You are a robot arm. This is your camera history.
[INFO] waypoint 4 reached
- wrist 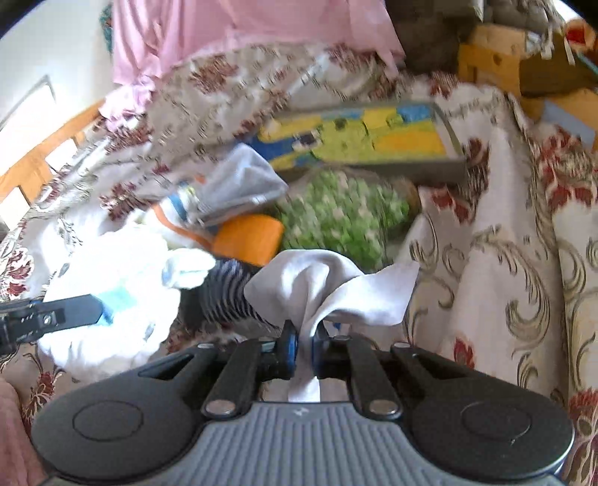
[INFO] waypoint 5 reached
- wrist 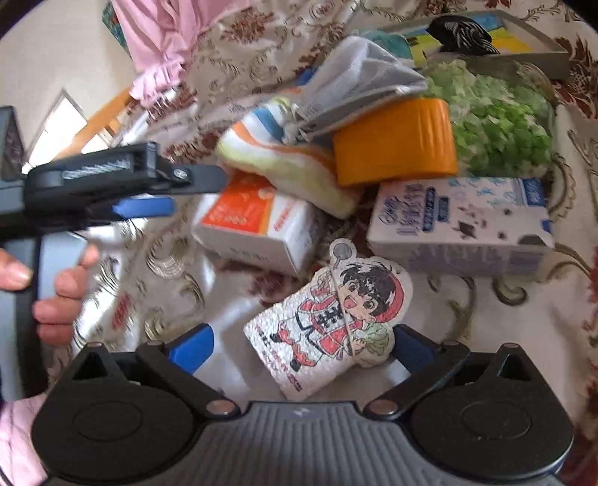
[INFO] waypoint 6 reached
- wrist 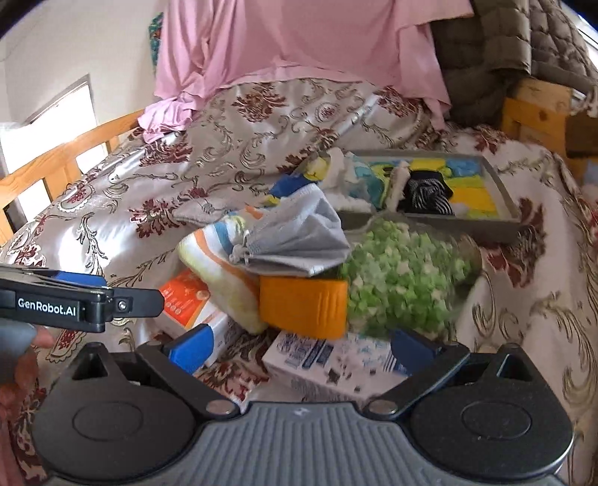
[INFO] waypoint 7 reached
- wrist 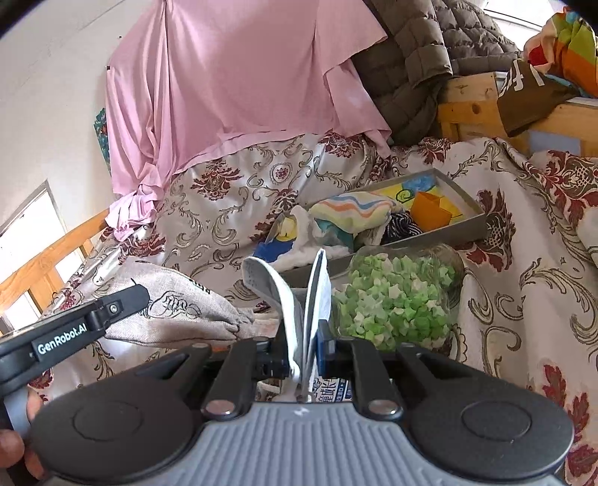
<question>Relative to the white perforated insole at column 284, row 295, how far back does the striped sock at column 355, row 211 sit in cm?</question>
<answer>23.8</answer>
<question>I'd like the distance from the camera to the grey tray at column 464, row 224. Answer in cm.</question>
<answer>31.7</answer>
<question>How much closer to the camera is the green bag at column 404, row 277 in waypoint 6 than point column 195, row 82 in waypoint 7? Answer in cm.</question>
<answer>66.6</answer>
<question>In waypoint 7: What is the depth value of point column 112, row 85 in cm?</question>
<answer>87.2</answer>
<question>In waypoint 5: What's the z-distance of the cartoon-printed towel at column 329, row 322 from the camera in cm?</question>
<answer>13.4</answer>
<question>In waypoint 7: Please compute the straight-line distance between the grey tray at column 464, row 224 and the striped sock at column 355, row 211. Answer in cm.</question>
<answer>14.8</answer>
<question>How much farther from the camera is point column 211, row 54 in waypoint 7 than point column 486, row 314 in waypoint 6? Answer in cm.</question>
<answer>66.1</answer>
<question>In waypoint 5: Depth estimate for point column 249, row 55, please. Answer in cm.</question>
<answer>47.5</answer>
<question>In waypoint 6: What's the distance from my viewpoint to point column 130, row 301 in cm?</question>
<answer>15.3</answer>
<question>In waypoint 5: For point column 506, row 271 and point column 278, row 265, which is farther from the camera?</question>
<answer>point column 278, row 265</answer>
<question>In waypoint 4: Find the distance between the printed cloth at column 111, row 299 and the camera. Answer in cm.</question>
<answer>13.2</answer>
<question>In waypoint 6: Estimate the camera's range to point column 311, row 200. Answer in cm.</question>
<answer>24.5</answer>
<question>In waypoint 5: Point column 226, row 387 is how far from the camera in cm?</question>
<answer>14.6</answer>
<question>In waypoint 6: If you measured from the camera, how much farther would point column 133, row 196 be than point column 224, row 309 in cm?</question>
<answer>18.9</answer>
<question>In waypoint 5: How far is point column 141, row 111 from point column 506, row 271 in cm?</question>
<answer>81.1</answer>
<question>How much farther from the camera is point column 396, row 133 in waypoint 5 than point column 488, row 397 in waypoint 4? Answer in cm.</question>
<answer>8.2</answer>
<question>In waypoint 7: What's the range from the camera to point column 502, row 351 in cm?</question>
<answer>19.5</answer>
